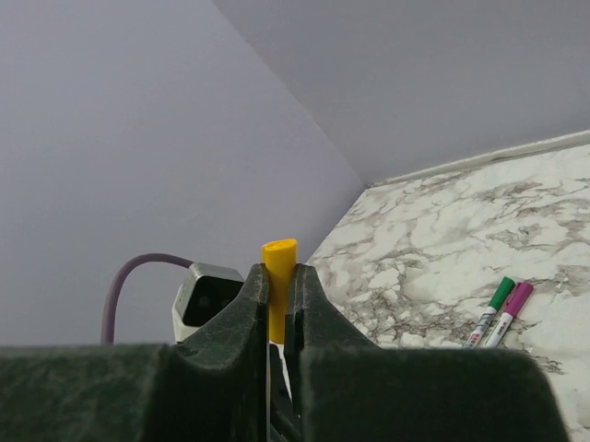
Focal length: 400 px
Is the distance from the camera to the point at (391, 264) greater than the distance to the point at (454, 304)?
yes
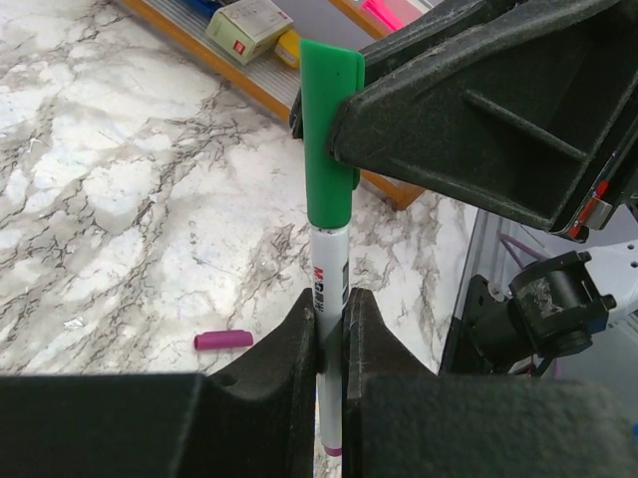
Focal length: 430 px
Is the distance from the camera to the point at (187, 309) greater than the distance to the point at (33, 340)?
yes
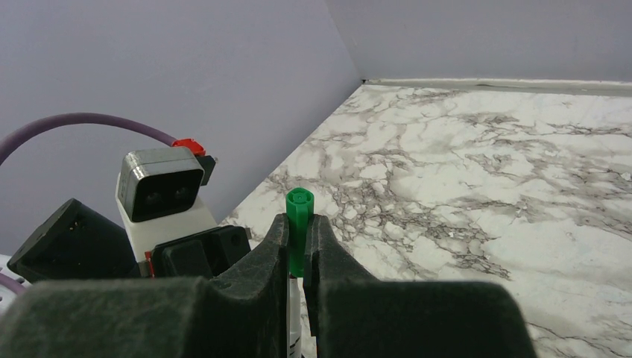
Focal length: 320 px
Is the distance from the camera to the point at (406, 85) greater than the distance to the point at (83, 222)?
yes
